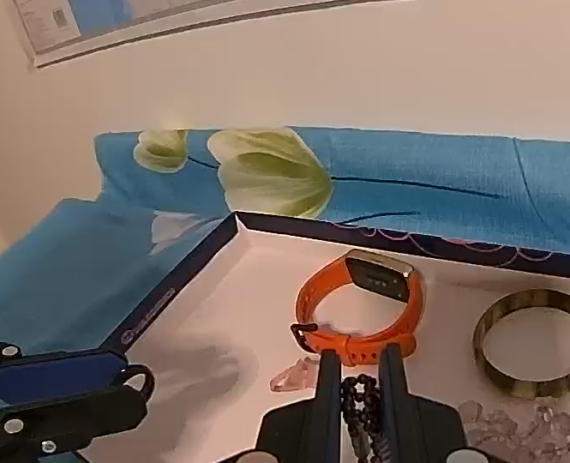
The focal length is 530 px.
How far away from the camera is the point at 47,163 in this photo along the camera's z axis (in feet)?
2.52

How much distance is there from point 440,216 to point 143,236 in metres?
0.24

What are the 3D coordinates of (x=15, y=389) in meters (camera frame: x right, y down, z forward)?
(-0.108, 0.061, 0.182)

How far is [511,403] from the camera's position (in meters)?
0.20

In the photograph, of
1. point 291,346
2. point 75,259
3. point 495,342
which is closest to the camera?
point 495,342

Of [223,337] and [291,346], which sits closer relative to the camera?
[291,346]

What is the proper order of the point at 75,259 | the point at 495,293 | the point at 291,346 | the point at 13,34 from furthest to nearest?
the point at 13,34 → the point at 75,259 → the point at 291,346 → the point at 495,293

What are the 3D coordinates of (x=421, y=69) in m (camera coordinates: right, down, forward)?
(0.084, -0.102, 0.312)

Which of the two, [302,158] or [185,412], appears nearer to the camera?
[185,412]

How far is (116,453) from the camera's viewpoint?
0.25 m

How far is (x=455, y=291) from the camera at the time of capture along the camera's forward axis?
0.866 feet

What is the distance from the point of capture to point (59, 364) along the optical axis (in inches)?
7.45

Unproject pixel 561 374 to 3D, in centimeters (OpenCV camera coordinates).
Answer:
(12.1, 6.4, 20.4)

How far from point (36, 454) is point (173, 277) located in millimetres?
178

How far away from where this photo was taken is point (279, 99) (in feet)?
1.31

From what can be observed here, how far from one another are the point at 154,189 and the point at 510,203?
0.36m

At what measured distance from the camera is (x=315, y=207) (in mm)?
407

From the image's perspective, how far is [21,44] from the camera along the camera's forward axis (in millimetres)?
610

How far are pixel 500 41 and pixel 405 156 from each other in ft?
0.33

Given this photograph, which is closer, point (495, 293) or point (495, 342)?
point (495, 342)

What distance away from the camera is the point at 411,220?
0.35 meters

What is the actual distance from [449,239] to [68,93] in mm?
522

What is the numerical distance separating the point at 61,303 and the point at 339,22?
29.2 centimetres
